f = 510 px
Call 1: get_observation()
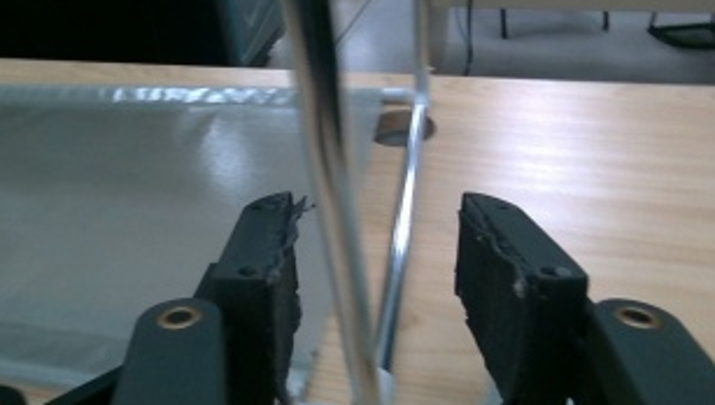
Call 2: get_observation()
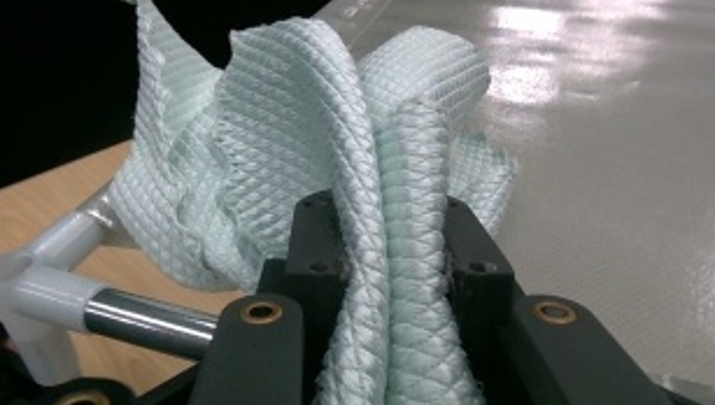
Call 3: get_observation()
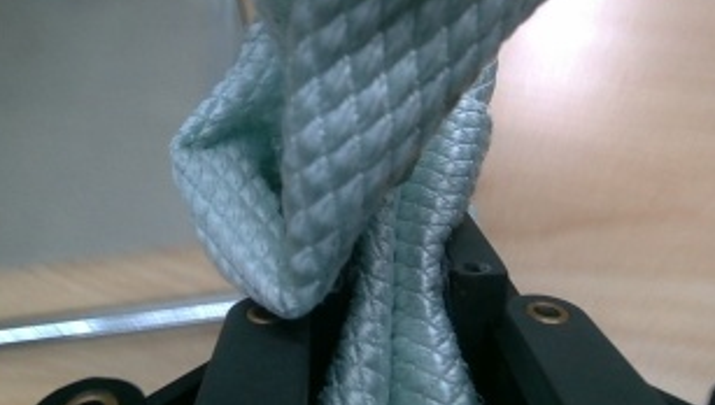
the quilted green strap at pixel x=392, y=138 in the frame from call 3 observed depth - 65 millimeters
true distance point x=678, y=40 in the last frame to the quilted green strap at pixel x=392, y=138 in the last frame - 220 millimeters
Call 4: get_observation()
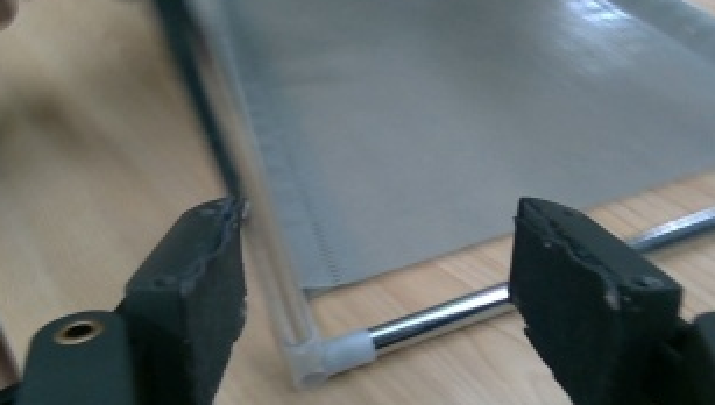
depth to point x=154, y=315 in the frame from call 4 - 68 millimeters
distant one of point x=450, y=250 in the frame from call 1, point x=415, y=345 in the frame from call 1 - point x=450, y=250 in the frame from call 1
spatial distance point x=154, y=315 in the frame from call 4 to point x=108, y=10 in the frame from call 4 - 364 millimeters
